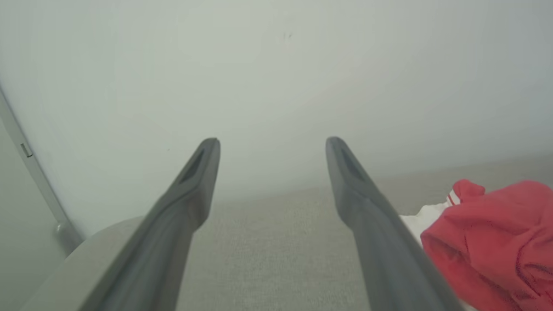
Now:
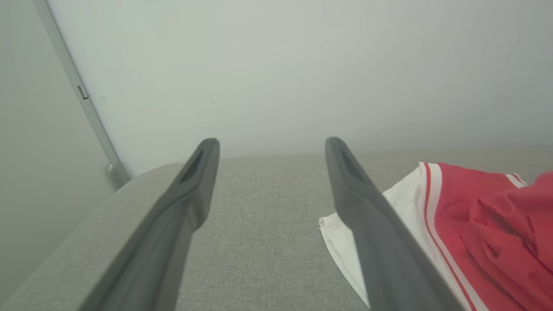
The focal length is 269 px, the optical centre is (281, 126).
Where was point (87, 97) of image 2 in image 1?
[31, 155]
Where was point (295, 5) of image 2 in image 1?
[244, 57]
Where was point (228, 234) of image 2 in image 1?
[190, 291]
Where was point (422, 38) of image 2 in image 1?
[358, 81]
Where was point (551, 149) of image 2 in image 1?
[471, 172]
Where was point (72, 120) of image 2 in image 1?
[14, 182]
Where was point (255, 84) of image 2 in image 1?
[210, 131]
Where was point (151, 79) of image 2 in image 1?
[102, 132]
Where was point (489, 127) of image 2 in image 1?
[424, 153]
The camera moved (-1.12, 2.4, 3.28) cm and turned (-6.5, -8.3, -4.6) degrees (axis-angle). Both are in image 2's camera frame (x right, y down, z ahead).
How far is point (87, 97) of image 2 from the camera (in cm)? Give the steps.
Same point in image 1: (31, 155)
Lens distortion: too large to triangulate
Estimated depth ≈ 68.2 cm
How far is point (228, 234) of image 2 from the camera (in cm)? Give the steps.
Same point in image 1: (190, 291)
Lens distortion: small
Without the rotation = (190, 291) rotated by (6.5, 8.3, 4.6) degrees = (225, 241)
Parallax in y = 241 − 234 = 7 px, too small to triangulate
Estimated depth ≈ 29.0 cm
